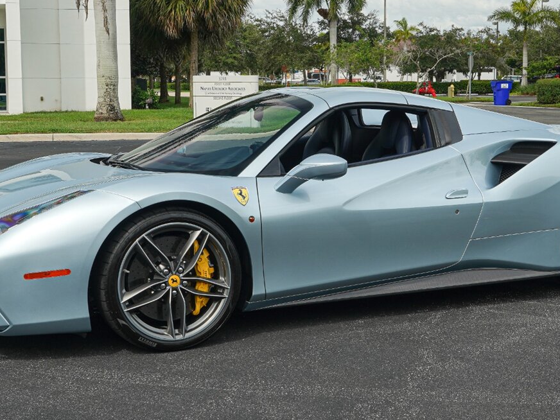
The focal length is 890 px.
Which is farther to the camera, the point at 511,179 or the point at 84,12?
the point at 84,12

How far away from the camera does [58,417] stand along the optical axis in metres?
3.47

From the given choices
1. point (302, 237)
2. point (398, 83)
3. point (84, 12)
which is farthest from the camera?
point (398, 83)

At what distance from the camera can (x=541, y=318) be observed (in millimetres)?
4907

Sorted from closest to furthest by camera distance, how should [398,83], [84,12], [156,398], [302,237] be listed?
[156,398]
[302,237]
[84,12]
[398,83]

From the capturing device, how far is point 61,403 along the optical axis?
3.62 metres

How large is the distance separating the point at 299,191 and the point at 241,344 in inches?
32.4

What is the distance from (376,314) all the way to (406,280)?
0.30 m

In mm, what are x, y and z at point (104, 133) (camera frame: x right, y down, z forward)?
(-3602, -1561, 18238)

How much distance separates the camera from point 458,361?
13.6 ft

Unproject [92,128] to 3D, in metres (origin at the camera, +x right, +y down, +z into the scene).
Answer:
(-4.18, -1.83, 19.85)

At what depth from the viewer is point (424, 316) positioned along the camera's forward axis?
4951 millimetres

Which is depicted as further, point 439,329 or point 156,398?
point 439,329

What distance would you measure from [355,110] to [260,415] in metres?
2.38

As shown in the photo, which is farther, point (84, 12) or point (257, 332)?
point (84, 12)

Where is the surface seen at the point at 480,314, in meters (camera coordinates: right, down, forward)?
(1.13, 0.59, 5.00)

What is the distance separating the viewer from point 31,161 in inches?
223

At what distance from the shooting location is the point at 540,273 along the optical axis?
519cm

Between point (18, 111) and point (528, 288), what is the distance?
26.8 m

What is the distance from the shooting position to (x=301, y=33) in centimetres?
7027

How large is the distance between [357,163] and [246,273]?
0.88m

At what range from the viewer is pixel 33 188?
15.0 ft

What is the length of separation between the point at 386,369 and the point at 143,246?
1.27 meters
